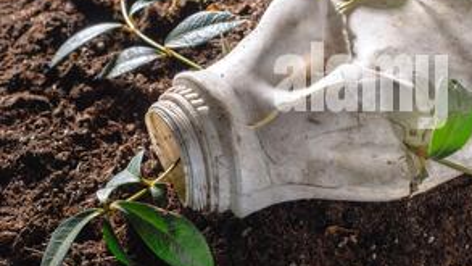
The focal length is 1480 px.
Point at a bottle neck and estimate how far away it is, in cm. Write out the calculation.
Position in the image: (186, 145)
Endpoints: (171, 87), (205, 210)
Apparent span = √((205 - 171)² + (210 - 87)²) = 128 px
Physical span ≈ 4.1 cm
Distance = focal length × physical span / apparent span = 1480 × 4.1 / 128 = 47.4 cm
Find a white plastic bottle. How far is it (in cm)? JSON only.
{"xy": [413, 28], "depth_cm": 49.9}
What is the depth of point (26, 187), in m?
0.519
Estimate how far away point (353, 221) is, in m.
0.512
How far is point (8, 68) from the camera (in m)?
0.556
